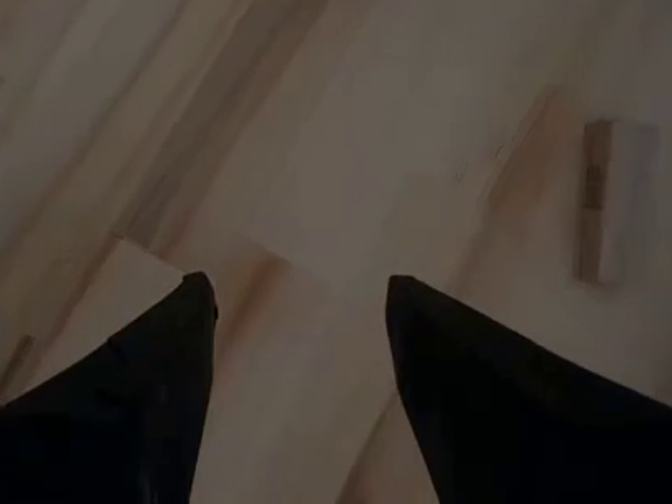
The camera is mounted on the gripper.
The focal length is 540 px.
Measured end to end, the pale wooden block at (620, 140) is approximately 7.4 centimeters.
